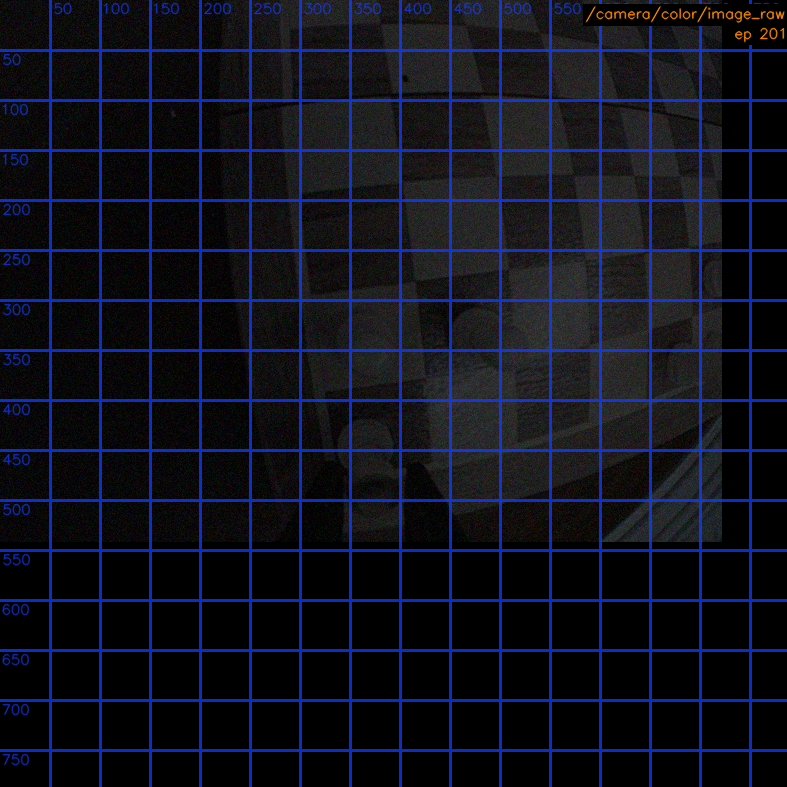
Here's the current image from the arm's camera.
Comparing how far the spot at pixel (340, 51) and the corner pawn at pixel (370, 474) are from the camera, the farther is the spot at pixel (340, 51).
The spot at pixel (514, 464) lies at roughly 11.7 centimetres from the camera.
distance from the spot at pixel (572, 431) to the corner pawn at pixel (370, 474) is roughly 8.1 centimetres
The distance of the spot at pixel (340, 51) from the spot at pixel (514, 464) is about 15.2 centimetres.
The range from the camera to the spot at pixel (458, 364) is 11.3 centimetres.
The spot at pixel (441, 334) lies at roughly 11.3 centimetres from the camera.
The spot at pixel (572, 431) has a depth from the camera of 11.8 centimetres.
